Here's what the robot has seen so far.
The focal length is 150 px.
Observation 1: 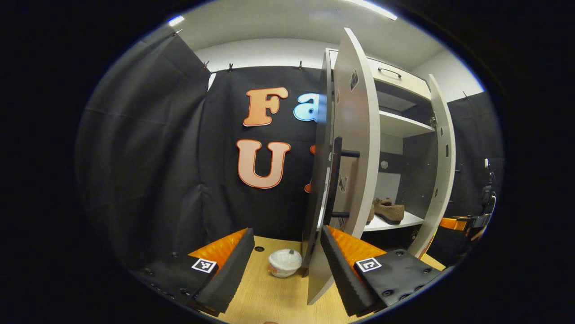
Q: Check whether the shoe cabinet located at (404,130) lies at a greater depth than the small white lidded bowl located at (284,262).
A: Yes.
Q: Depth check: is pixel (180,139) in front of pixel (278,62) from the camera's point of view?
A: Yes.
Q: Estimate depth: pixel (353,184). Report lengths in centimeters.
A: About 20.1 cm from the camera.
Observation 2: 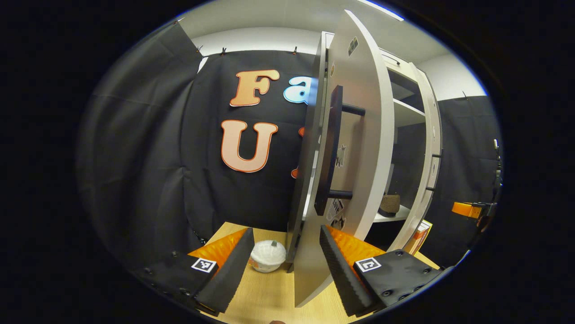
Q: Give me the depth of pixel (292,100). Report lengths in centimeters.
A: About 77.9 cm.
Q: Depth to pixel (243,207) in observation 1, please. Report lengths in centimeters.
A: Depth: 90.5 cm.
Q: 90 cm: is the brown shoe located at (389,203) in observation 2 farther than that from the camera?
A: No.
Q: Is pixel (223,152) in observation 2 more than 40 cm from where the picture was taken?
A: Yes.
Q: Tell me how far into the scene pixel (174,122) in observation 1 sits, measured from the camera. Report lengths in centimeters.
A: Approximately 62.6 cm.
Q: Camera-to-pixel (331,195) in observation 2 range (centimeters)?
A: The camera is 14.5 cm from pixel (331,195) in observation 2.
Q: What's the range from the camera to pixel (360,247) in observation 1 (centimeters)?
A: About 8.9 cm.
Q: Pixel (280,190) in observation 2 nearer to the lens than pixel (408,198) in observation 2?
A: No.
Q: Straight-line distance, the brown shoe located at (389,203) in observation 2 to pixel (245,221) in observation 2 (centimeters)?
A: Approximately 83.3 cm.
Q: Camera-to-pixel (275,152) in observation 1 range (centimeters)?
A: About 86.9 cm.
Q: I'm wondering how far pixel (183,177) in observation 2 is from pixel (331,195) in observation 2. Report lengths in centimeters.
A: Around 92.3 cm, point to point.
